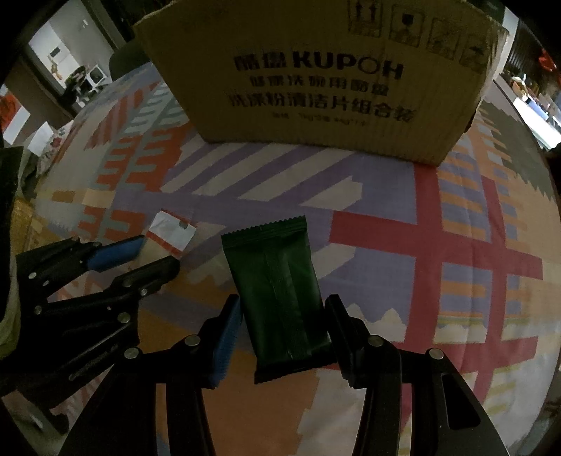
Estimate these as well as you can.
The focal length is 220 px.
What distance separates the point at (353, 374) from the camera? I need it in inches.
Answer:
~2.6 inches
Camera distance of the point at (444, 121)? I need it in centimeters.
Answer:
~10.1 centimeters
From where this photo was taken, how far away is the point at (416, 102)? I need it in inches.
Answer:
~3.8 inches
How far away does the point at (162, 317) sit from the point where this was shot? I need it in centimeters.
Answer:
~15.4 centimeters
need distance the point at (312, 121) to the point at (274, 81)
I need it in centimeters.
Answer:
~4.5 centimeters
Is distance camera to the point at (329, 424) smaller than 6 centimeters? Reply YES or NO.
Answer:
NO
